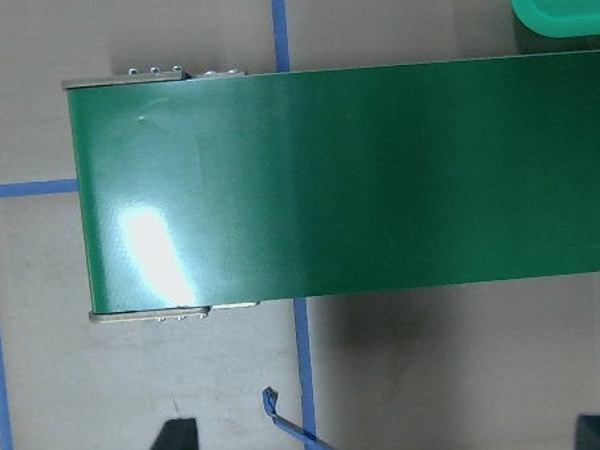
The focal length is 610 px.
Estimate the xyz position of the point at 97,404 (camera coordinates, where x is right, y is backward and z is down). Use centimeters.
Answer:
(-16.1, -51.0, 14.3)

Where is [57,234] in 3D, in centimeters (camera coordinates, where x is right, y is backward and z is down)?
(-18.8, -49.4, 0.7)

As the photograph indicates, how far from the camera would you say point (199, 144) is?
40.8 cm

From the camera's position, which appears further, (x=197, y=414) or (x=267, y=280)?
(x=197, y=414)

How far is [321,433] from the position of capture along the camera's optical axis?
0.507 metres

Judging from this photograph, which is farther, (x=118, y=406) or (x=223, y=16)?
(x=118, y=406)

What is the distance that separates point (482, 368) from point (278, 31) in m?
0.315

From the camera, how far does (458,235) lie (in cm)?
41.0

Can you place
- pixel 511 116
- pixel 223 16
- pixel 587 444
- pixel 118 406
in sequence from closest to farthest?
pixel 587 444 → pixel 511 116 → pixel 223 16 → pixel 118 406

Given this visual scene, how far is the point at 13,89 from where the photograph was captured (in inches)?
18.95

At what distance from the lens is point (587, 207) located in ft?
1.328

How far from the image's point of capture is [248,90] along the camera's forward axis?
40.2cm

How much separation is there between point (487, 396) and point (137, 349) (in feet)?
0.936

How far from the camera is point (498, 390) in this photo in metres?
0.499

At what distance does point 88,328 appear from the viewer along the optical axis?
19.78 inches

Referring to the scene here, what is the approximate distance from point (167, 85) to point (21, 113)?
15.0 centimetres

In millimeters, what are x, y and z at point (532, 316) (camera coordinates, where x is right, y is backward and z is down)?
(189, -490, 75)

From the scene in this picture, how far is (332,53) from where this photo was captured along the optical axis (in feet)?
1.540

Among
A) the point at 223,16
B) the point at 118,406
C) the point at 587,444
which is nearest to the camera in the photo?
the point at 587,444

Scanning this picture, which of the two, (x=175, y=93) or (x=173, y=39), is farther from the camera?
(x=173, y=39)

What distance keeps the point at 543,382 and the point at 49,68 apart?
46.4cm

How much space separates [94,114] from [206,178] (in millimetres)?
82

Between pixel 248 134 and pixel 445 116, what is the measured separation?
5.15 inches
